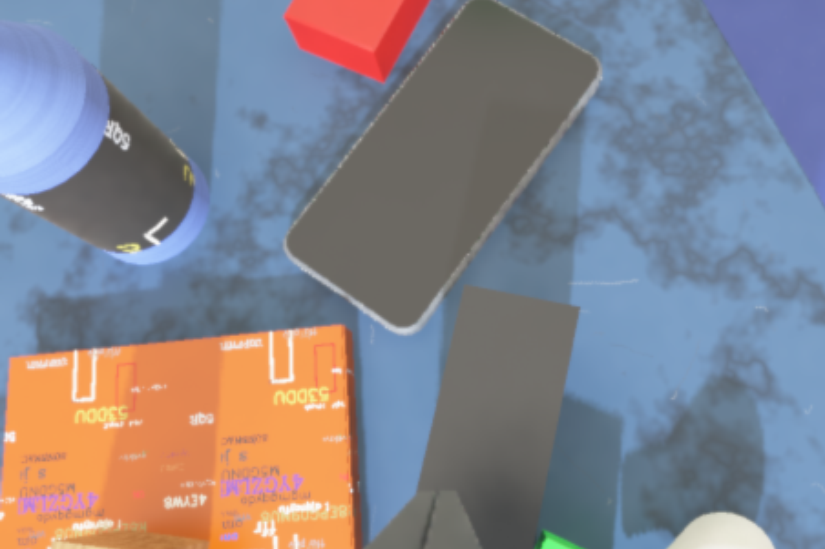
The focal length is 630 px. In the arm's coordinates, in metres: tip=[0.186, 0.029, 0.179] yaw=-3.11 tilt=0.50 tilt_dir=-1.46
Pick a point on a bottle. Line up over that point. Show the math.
Bottle: at (90, 154)
Spot straight below the gripper: (467, 503)
Error right in the image ≈ -0.129 m
Error up in the image ≈ 0.123 m
Image right, in the arm's axes = (cos(yaw), sin(yaw)) = (cos(-3.11), sin(-3.11)) = (-1.000, -0.032)
Image up, in the arm's axes = (-sin(yaw), cos(yaw)) = (0.032, -1.000)
Move = error right × image right + error up × image up = -0.129 × (-1.000, -0.032) + 0.123 × (0.032, -1.000) = (0.133, -0.119) m
Goal = tip + move = (0.186, 0.029) + (0.133, -0.119) = (0.319, -0.090) m
Length of the move = √(0.133² + (-0.119)²) = 0.178 m
Already lined up (within 0.02 m)? 0.178 ≥ 0.02, so no
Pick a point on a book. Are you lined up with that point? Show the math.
Book: at (181, 458)
Spot straight below the gripper: (467, 503)
Error right in the image ≈ -0.121 m
Error up in the image ≈ 0.018 m
Image right, in the arm's axes = (cos(yaw), sin(yaw)) = (cos(-3.11), sin(-3.11)) = (-1.000, -0.032)
Image up, in the arm's axes = (-sin(yaw), cos(yaw)) = (0.032, -1.000)
Move = error right × image right + error up × image up = -0.121 × (-1.000, -0.032) + 0.018 × (0.032, -1.000) = (0.122, -0.014) m
Goal = tip + move = (0.186, 0.029) + (0.122, -0.014) = (0.308, 0.015) m
Length of the move = √(0.122² + (-0.014)²) = 0.123 m
Lined up (within 0.02 m)? 0.123 ≥ 0.02, so no
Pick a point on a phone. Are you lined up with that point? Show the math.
Phone: at (442, 163)
Spot straight below the gripper: (467, 503)
Error right in the image ≈ -0.011 m
Error up in the image ≈ 0.148 m
Image right, in the arm's axes = (cos(yaw), sin(yaw)) = (cos(-3.11), sin(-3.11)) = (-1.000, -0.032)
Image up, in the arm's axes = (-sin(yaw), cos(yaw)) = (0.032, -1.000)
Move = error right × image right + error up × image up = -0.011 × (-1.000, -0.032) + 0.148 × (0.032, -1.000) = (0.016, -0.148) m
Goal = tip + move = (0.186, 0.029) + (0.016, -0.148) = (0.202, -0.119) m
Length of the move = √(0.016² + (-0.148)²) = 0.149 m
Lined up (within 0.02 m)? 0.149 ≥ 0.02, so no
